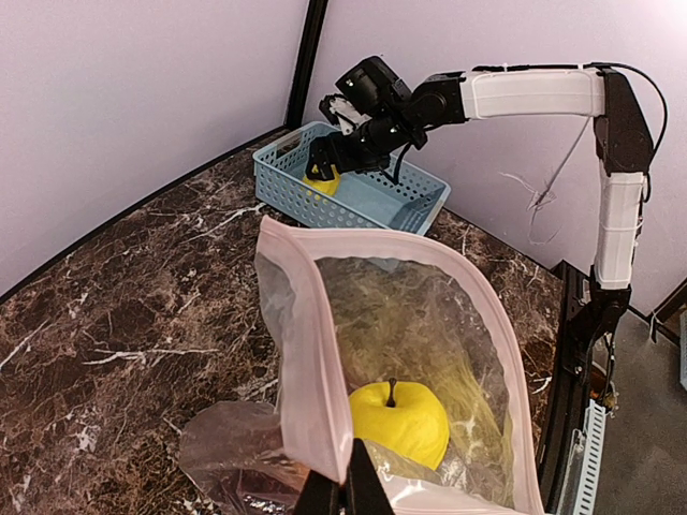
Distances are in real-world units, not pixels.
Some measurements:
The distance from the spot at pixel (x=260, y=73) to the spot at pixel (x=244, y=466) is 0.70 m.
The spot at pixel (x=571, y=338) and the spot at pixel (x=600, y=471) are 0.24 m apart.
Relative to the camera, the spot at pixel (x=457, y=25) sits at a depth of 0.58 m.
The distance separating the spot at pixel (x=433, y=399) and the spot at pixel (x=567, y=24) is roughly 0.67 m.
